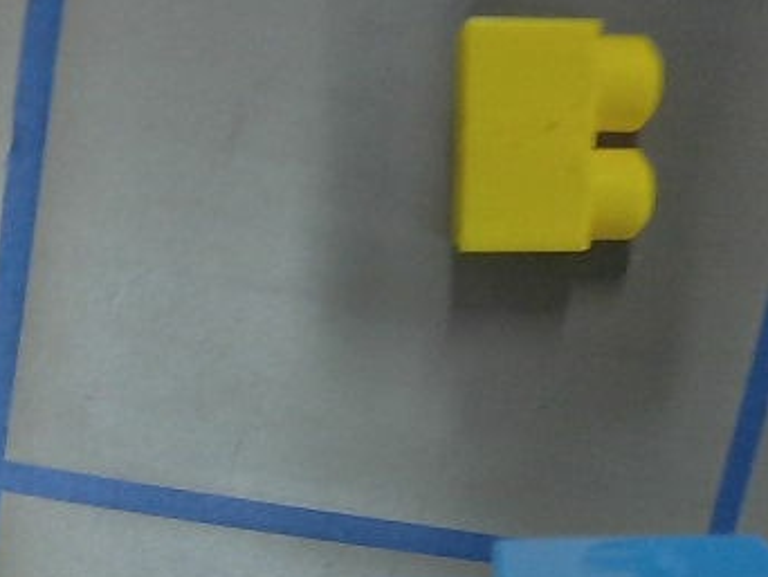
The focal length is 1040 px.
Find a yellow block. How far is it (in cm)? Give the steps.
Position in the image: (544, 81)
Opposite edges: (555, 250), (561, 18)
Span in the image = √((561 - 555)² + (250 - 18)²) = 232 px
Real span ≈ 6.3 cm
Depth = focal length · real span / span in the image = 1040 · 6.3 / 232 = 28.2 cm
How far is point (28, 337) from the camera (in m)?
0.319
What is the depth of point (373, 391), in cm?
33.4
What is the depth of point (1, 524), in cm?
33.0
